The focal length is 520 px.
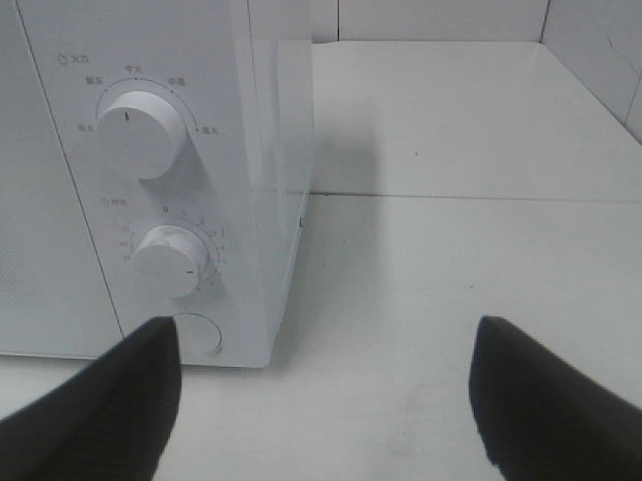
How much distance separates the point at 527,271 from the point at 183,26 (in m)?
0.345

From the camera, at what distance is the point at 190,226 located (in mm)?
280

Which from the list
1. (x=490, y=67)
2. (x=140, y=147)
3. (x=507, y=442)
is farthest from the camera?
(x=490, y=67)

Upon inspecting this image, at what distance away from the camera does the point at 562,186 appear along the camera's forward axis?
560 millimetres

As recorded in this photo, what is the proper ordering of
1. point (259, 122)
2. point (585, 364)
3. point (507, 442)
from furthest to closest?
point (585, 364) → point (259, 122) → point (507, 442)

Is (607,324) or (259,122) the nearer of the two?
(259,122)

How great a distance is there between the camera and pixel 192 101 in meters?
0.237

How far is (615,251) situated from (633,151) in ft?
0.745

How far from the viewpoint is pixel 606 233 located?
0.485 metres

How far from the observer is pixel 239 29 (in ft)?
0.745

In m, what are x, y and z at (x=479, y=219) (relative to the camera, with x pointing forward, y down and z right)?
(0.510, -0.021, 0.156)

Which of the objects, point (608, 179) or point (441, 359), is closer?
point (441, 359)

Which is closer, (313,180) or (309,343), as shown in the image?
(309,343)

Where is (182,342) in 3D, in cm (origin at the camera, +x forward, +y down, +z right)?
(33.2, 6.4, -8.8)

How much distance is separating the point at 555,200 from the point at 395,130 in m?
0.233

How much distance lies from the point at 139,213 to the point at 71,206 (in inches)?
1.49

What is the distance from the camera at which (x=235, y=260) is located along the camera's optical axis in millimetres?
291

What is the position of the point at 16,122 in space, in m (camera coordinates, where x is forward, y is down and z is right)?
(0.254, -0.058, -0.149)

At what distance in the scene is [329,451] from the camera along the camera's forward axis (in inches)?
12.14

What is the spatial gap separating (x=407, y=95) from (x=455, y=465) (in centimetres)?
61.0

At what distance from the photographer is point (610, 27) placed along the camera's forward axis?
721 mm

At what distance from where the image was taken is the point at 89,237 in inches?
11.48

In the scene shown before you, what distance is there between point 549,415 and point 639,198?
53.8 cm
